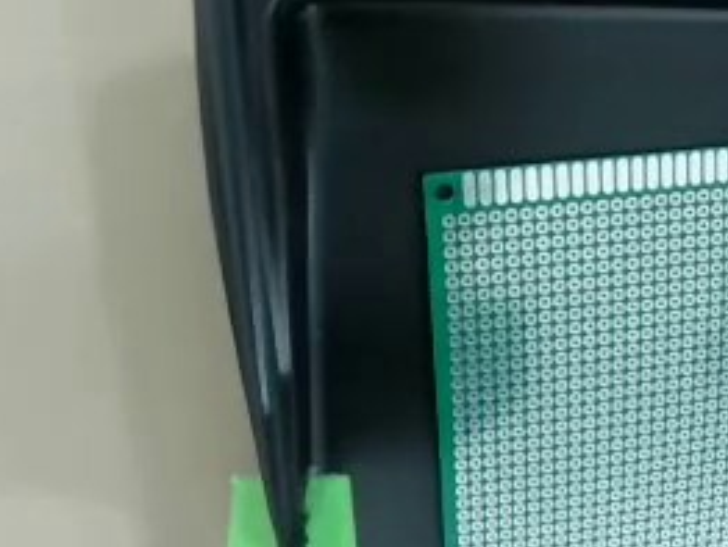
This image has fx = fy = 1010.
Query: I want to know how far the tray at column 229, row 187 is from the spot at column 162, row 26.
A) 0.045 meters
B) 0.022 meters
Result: A
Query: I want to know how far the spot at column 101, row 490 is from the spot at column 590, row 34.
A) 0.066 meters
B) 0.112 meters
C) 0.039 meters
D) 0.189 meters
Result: B
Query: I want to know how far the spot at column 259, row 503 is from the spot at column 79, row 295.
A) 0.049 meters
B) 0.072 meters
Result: A
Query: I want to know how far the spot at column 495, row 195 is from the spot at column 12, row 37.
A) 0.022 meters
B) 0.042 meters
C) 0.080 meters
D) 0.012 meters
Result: C
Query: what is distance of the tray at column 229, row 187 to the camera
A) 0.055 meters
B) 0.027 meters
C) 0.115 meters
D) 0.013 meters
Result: C
